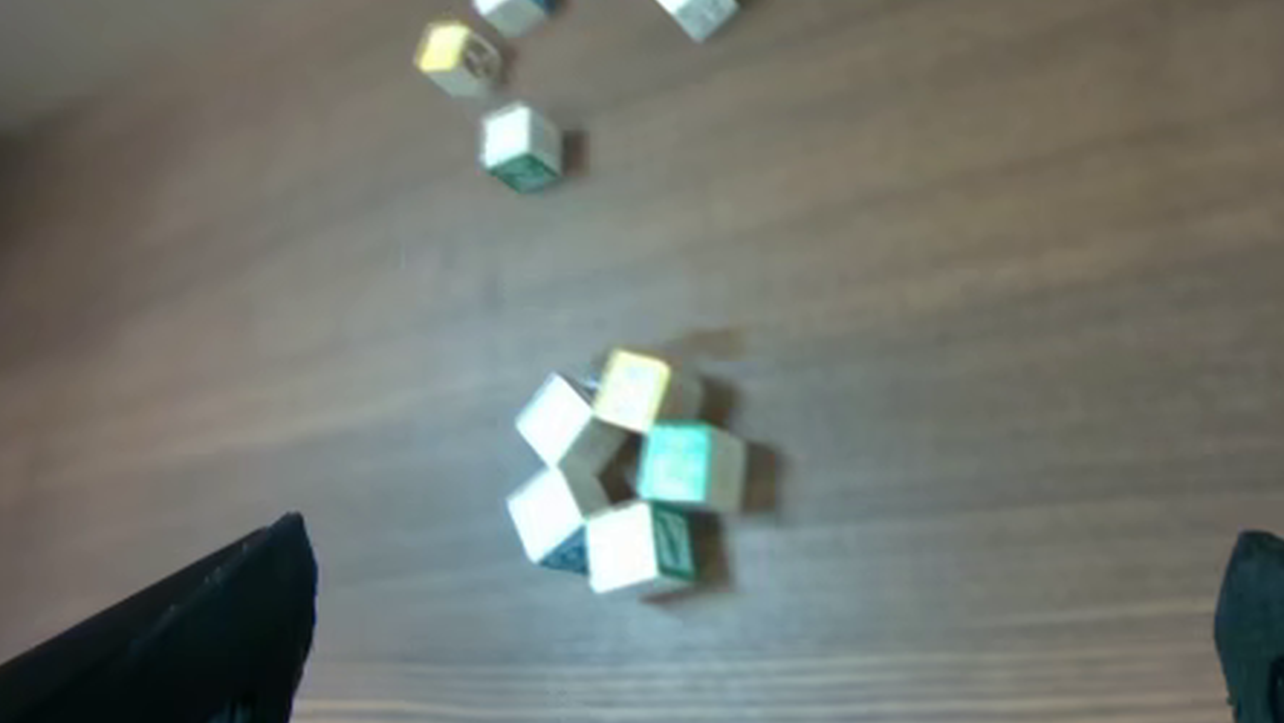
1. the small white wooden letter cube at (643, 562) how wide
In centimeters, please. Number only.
4.1
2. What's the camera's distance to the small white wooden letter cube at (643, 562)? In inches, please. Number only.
14.1
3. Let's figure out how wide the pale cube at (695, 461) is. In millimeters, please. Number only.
40
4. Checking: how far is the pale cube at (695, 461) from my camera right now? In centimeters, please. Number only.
36.6
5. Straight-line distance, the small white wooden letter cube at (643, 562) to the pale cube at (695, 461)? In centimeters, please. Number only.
4.3
